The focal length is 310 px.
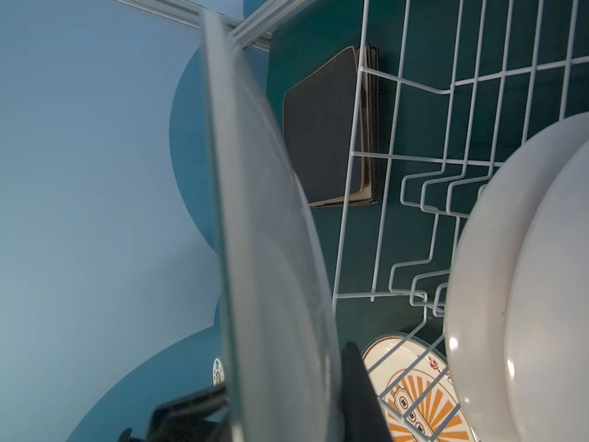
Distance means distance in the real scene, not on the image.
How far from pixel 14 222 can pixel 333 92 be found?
620 millimetres

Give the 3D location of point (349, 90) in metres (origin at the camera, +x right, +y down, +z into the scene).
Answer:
(0.079, -0.173, 0.423)

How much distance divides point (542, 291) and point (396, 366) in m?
0.295

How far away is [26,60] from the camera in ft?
1.884

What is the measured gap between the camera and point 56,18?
580 millimetres

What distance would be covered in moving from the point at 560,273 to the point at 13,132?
2.589 feet

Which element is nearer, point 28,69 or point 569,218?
point 569,218

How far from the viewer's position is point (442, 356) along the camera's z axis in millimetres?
342

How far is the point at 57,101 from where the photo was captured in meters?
0.609

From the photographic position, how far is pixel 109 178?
67.6cm

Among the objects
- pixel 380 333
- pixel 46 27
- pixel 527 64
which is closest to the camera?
pixel 527 64

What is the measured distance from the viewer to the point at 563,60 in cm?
23.5

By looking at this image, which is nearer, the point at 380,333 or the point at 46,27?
the point at 380,333

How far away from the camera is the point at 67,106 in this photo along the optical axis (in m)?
0.617

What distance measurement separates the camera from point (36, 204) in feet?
2.056

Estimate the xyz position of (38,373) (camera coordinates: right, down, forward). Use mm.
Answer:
(-493, 269, 684)

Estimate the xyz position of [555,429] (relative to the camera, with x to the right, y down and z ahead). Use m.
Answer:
(0.104, 0.077, 0.129)

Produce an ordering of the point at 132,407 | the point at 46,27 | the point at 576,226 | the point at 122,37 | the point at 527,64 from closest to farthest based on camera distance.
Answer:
the point at 576,226, the point at 527,64, the point at 46,27, the point at 122,37, the point at 132,407

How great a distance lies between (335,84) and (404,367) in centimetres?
36.1

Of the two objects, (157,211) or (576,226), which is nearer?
(576,226)

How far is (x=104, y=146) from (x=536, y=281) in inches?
29.28

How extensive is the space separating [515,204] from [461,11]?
0.274 metres

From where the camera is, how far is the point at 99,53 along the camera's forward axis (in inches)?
24.52
